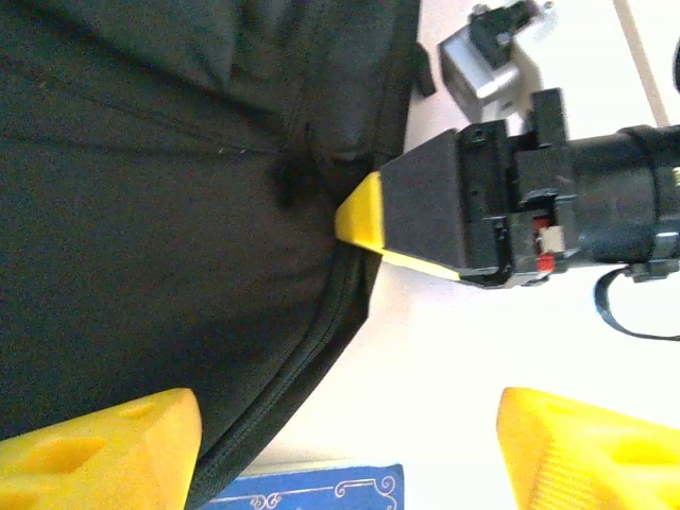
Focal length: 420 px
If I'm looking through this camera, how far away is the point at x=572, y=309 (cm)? Approximately 32.9 cm.
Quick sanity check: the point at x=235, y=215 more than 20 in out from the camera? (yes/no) No
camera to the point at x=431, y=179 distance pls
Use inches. Looks like 6.8 in.
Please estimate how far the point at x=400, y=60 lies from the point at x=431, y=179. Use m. They're about 0.087 m apart.
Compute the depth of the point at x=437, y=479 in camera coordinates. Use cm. Its depth is about 24.4 cm.
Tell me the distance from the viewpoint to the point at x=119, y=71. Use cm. Somewhere near 15.6 cm.
